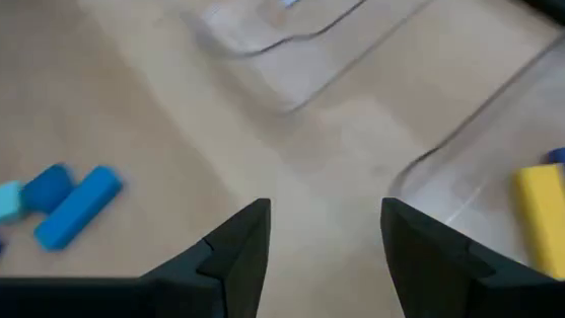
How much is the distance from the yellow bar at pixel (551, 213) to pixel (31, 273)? ~40.3 centimeters
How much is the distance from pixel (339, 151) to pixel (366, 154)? ~2.2 centimeters
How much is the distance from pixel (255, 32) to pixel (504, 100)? ~22.9 centimeters
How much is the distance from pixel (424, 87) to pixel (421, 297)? ~23.4 centimeters
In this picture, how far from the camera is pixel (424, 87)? Roughly 27.4 centimeters from the viewpoint.
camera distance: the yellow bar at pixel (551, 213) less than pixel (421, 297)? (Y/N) N
